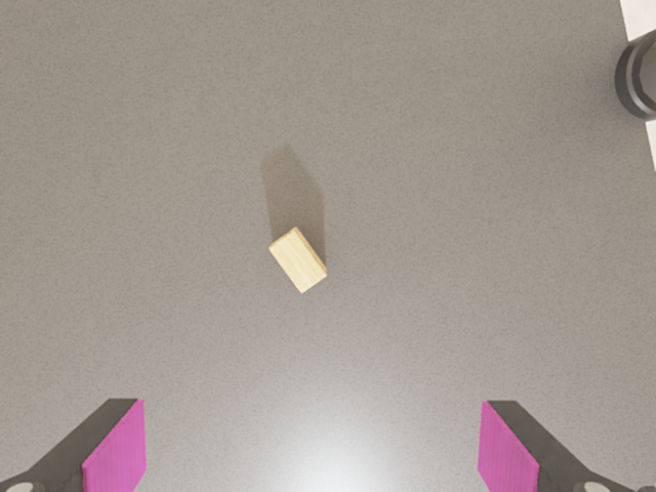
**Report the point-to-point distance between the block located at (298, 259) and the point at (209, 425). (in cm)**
22.8

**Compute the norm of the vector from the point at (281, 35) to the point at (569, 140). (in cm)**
32.0

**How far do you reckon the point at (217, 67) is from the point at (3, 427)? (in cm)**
46.4

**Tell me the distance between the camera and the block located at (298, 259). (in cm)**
41.2

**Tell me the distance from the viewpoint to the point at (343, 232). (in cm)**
45.0

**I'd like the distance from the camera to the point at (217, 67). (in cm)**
42.3

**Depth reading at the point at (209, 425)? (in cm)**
47.6

